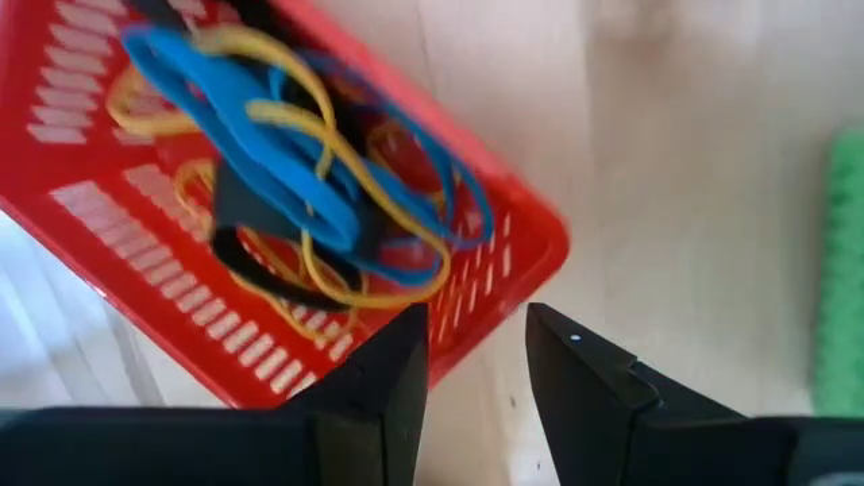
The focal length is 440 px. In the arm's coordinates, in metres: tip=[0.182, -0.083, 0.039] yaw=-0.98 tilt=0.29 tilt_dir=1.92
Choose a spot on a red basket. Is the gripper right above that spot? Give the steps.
Red basket: at (513, 257)
Where the gripper would land: (476, 323)
Error right in the image ≈ 0.007 m
Error up in the image ≈ 0.014 m
Image right, in the arm's axes = (cos(yaw), sin(yaw)) = (cos(-0.98), sin(-0.98)) = (0.557, -0.830)
Image up, in the arm's axes = (-sin(yaw), cos(yaw)) = (0.830, 0.557)
Move = error right × image right + error up × image up = 0.007 × (0.557, -0.830) + 0.014 × (0.830, 0.557) = (0.016, 0.002) m
New position = tip + move = (0.182, -0.083) + (0.016, 0.002) = (0.198, -0.081) m
Distance to move = √(0.016² + 0.002²) = 0.016 m
Lined up (within 0.02 m)? 0.016 < 0.02, so yes
